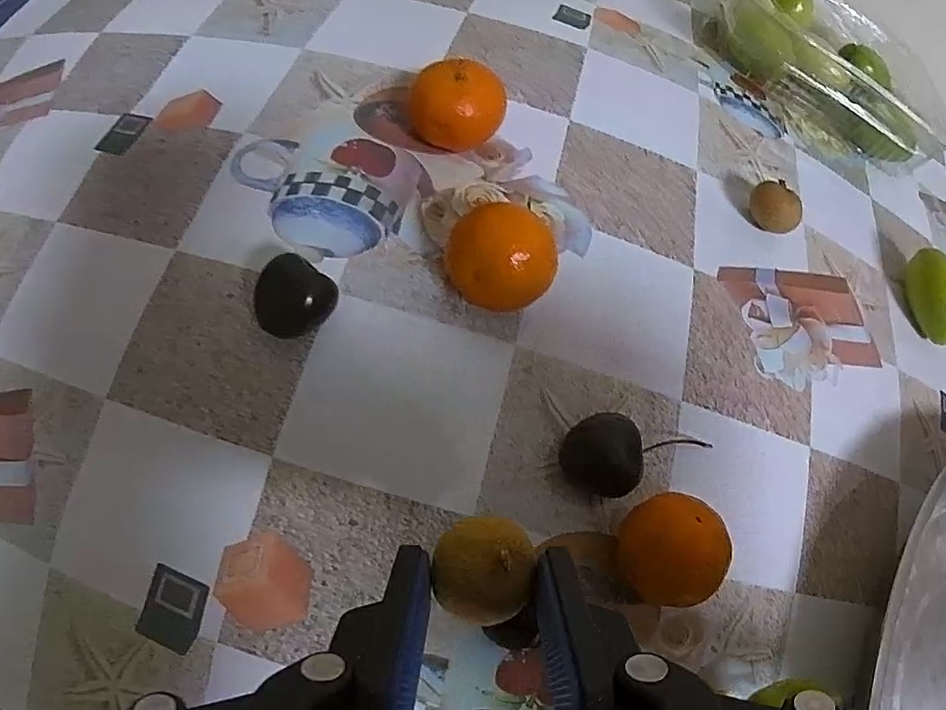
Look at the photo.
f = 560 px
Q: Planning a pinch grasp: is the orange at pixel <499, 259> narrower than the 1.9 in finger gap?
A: Yes.
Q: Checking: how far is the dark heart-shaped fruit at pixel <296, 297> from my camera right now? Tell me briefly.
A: Looking through the camera, the dark heart-shaped fruit at pixel <296, 297> is about 7 in away.
